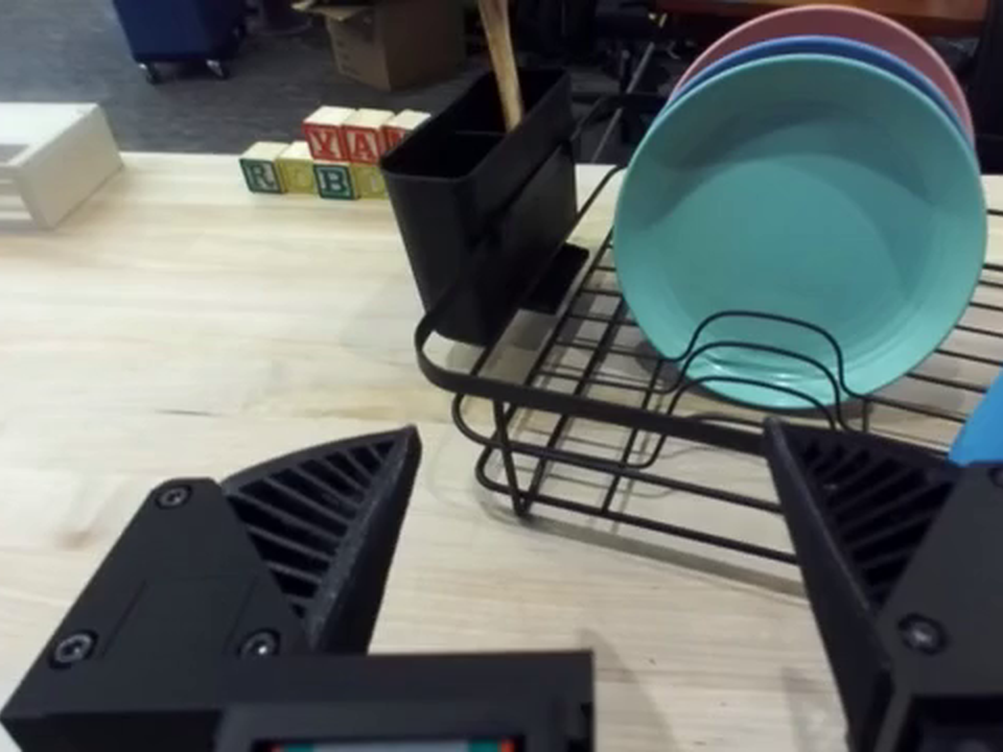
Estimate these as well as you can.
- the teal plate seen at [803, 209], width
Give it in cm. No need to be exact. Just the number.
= 17
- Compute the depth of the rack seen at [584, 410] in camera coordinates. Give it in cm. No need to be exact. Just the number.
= 28
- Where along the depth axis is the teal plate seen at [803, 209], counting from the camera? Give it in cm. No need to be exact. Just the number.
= 38
